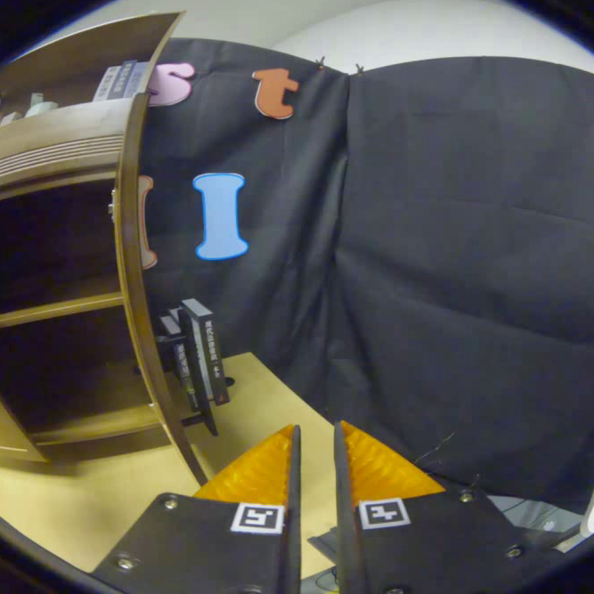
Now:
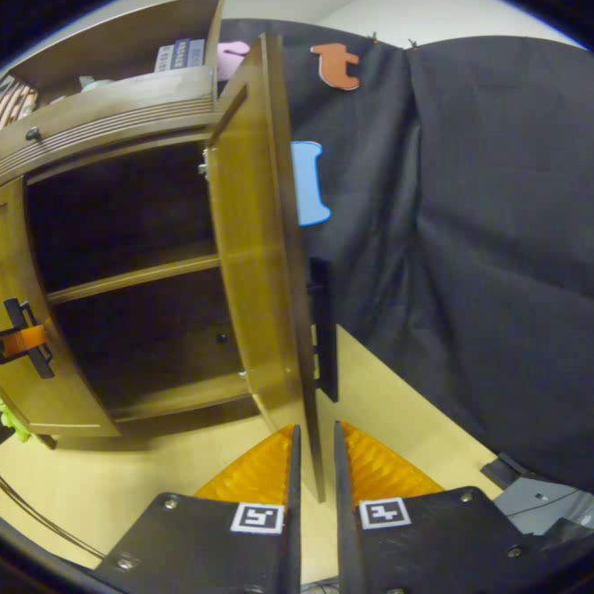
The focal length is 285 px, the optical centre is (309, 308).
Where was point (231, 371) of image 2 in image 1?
[143, 402]
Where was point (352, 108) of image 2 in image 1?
[281, 138]
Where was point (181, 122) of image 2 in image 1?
[97, 159]
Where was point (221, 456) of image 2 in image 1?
[143, 483]
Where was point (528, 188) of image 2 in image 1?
[447, 219]
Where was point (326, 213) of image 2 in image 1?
[243, 247]
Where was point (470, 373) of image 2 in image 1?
[391, 400]
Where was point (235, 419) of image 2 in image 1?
[150, 448]
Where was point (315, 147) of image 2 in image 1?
[238, 179]
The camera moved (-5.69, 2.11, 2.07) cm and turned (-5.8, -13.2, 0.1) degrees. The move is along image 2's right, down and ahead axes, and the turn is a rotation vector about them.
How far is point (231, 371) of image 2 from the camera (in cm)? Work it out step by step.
Same point in image 1: (143, 402)
Lens distortion: too large to triangulate
Depth: about 57.9 cm
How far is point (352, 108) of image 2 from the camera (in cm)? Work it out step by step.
Same point in image 1: (281, 138)
Lens distortion: too large to triangulate
Depth: about 71.6 cm
